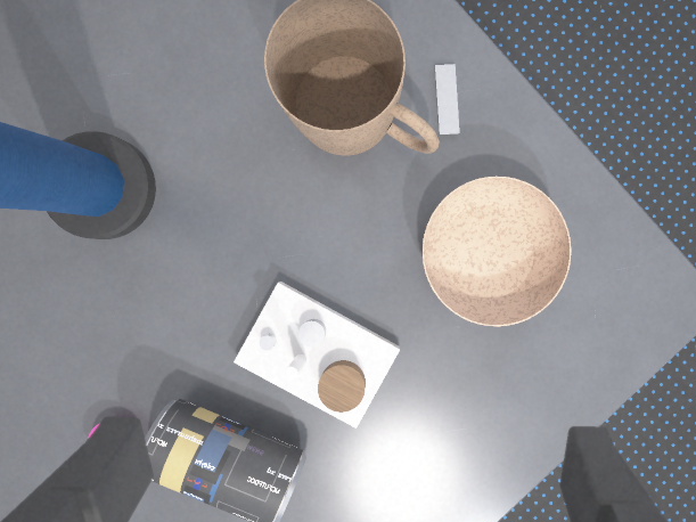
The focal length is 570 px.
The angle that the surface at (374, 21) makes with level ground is 89 deg.
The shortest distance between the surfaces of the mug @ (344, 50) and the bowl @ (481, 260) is 35 mm.
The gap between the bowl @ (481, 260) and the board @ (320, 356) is 57 mm.
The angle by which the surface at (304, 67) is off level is 84 deg.
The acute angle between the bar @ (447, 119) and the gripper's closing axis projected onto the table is 85 deg.
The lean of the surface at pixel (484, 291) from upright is 90 deg.
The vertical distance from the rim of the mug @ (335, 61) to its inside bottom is 111 mm.
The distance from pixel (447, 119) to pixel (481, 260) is 128 mm.
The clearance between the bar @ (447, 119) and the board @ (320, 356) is 181 mm.
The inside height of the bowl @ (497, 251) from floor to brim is 40 mm.
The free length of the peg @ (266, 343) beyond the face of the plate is 12 mm.
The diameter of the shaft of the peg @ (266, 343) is 13 mm.
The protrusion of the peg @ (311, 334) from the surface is 17 mm.
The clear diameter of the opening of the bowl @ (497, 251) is 120 mm.
